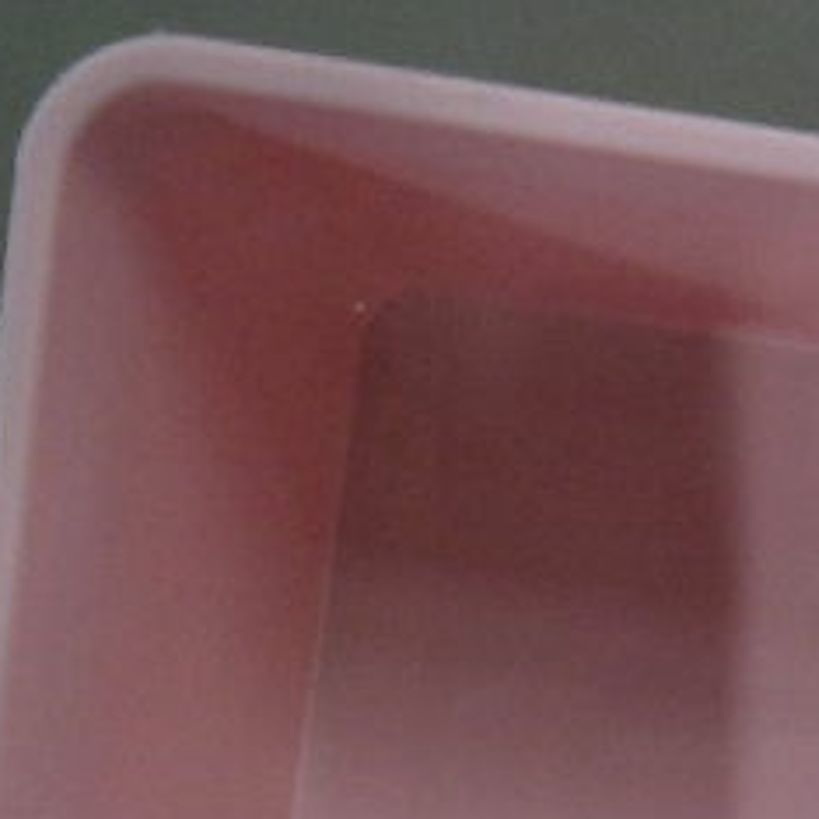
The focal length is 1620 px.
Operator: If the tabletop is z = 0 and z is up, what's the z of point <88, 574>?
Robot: About 8.5 cm
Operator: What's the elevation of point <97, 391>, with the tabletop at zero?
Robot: About 8.9 cm
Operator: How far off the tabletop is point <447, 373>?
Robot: About 0.0 cm
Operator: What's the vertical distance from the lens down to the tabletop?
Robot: About 25.5 cm
